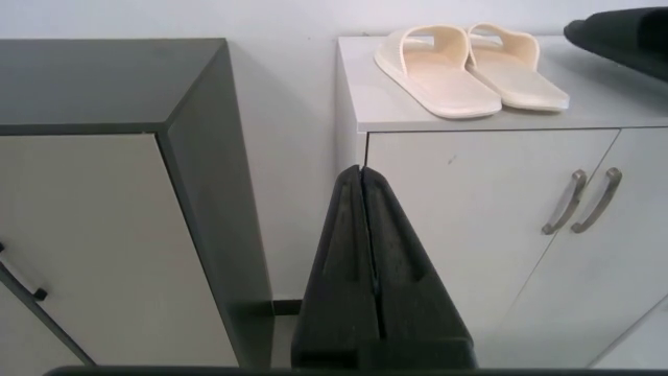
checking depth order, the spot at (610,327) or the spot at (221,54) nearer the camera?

spot at (221,54)

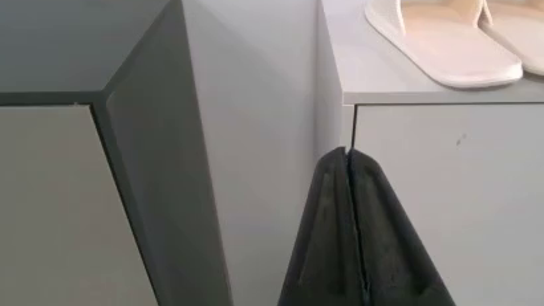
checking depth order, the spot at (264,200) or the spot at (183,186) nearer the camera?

spot at (183,186)

